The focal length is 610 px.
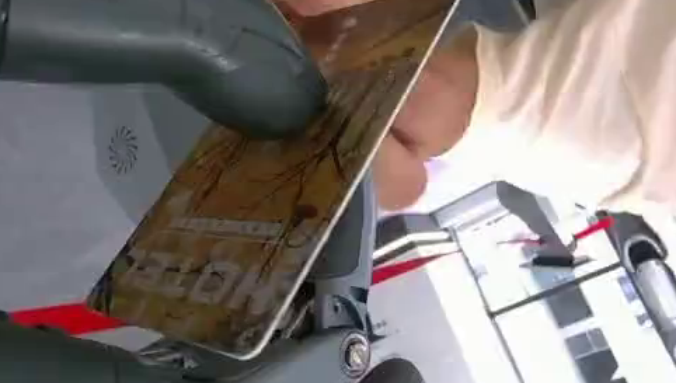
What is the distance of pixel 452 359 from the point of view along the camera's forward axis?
15.791ft

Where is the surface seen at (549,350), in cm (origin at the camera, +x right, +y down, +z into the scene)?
(176.2, 133.6, 513.6)

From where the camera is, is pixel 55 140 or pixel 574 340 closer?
pixel 55 140

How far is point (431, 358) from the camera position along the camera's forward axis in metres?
4.871

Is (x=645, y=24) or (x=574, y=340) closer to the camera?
(x=645, y=24)

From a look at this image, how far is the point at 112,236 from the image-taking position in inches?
120.26

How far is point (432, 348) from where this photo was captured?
487.7cm

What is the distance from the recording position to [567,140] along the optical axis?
655 mm

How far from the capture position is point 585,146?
2.167ft

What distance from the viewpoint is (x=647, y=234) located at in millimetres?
1733

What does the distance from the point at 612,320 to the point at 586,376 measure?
0.502 metres

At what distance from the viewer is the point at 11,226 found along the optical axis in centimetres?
245.6

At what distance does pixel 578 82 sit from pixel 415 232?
15.563 ft

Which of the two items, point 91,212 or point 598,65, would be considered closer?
point 598,65

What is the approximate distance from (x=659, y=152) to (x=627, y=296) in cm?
477.0

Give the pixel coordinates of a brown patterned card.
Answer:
(282, 185)

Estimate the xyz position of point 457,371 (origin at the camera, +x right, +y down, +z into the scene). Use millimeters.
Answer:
(943, 1426, 4795)

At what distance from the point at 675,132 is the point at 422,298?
4374 millimetres
